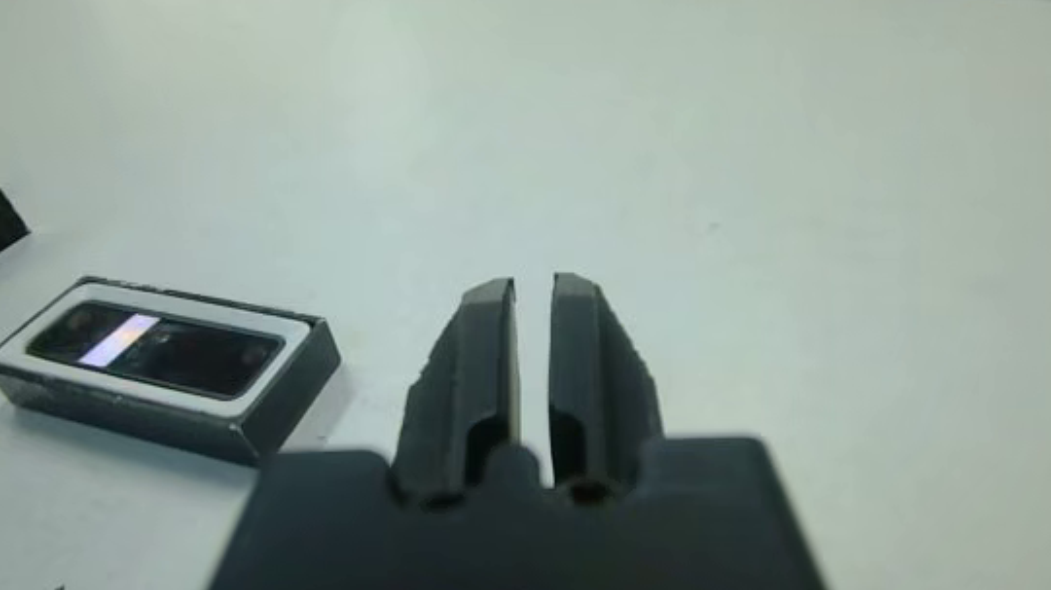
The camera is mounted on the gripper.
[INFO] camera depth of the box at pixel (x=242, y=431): 169 mm
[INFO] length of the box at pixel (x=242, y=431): 110 mm
